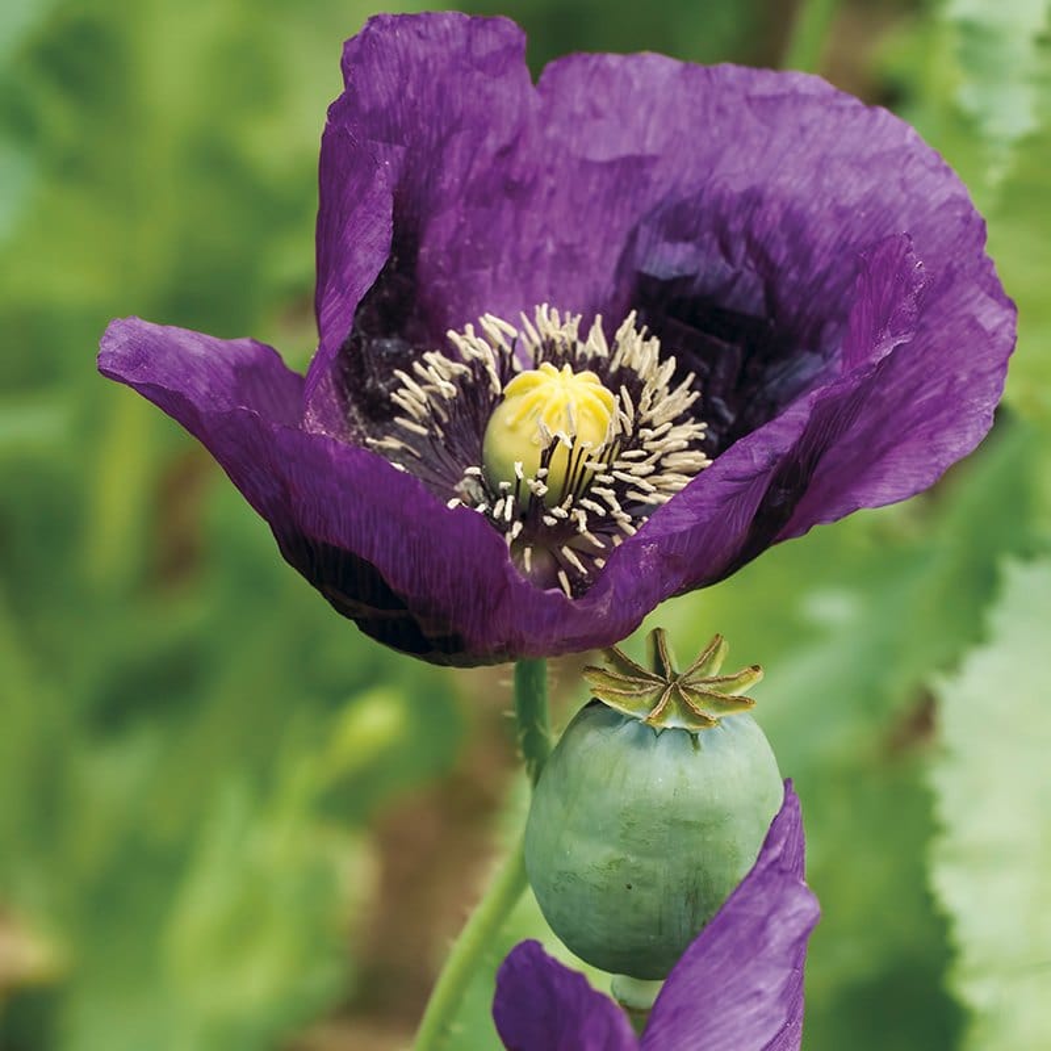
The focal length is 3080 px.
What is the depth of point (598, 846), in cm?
34.5
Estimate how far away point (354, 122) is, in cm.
38.4
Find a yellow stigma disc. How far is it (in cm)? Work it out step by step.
Position in the image: (545, 424)
Opposite edges: (489, 481), (598, 377)
Span in pixels = √((598 − 489)² + (481 − 377)²) = 151 px
Real span ≈ 2.0 cm
Depth = focal length × real span ÷ span in pixels = 3080 × 2.0 ÷ 151 = 40.8 cm
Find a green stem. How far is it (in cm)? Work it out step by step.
Position in the image: (532, 715)
Opposite edges: (530, 660), (535, 783)
Span in pixels = √((535 − 530)² + (783 − 660)²) = 123 px
Real span ≈ 1.5 cm
Depth = focal length × real span ÷ span in pixels = 3080 × 1.5 ÷ 123 = 37.6 cm
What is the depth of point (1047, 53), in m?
0.523
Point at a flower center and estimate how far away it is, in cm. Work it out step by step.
Position in the image: (548, 435)
Opposite edges: (393, 406), (706, 464)
Span in pixels = √((706 − 393)² + (464 − 406)²) = 318 px
Real span ≈ 4.3 cm
Depth = focal length × real span ÷ span in pixels = 3080 × 4.3 ÷ 318 = 41.6 cm
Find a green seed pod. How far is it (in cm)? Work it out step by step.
Position in the image: (649, 811)
Opposite edges: (597, 966), (717, 637)
Span in pixels = √((717 − 597)² + (966 − 637)²) = 350 px
Real span ≈ 3.9 cm
Depth = focal length × real span ÷ span in pixels = 3080 × 3.9 ÷ 350 = 34.3 cm
